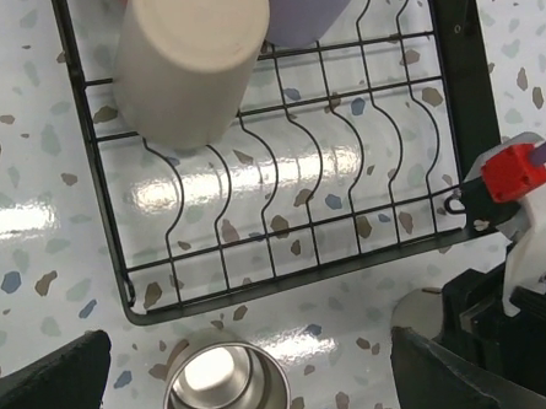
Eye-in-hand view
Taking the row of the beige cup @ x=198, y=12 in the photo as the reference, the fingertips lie below it.
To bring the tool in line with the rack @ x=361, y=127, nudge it right.
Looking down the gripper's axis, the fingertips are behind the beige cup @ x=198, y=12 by 13.5 cm.
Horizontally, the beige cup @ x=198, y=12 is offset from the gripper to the left.
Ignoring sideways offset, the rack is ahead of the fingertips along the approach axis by 26.0 cm.
